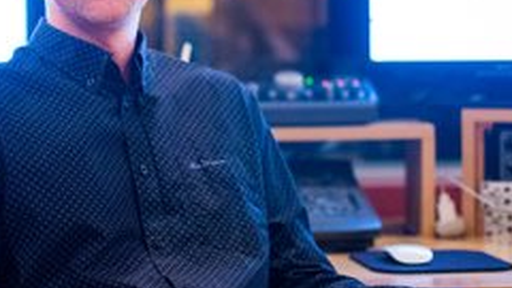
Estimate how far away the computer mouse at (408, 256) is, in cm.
202.5
